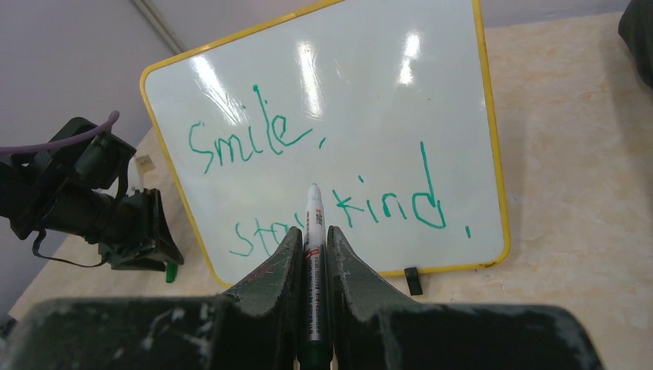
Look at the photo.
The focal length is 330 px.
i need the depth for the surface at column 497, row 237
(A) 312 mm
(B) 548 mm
A
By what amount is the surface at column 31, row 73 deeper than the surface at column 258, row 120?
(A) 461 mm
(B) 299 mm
B
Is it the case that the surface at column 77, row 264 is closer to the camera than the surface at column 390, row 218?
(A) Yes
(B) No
B
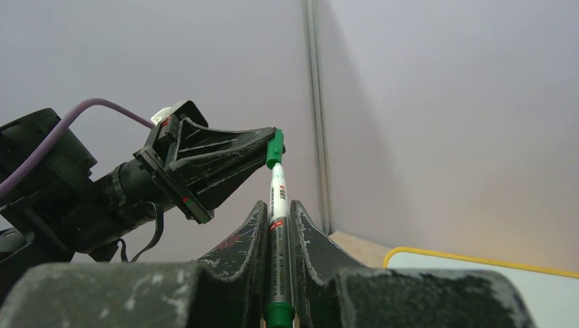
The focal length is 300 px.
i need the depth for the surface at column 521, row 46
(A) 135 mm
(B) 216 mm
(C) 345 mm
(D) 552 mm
D
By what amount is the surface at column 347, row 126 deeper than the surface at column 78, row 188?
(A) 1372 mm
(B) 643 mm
B
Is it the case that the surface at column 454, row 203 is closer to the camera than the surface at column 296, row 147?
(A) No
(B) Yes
B
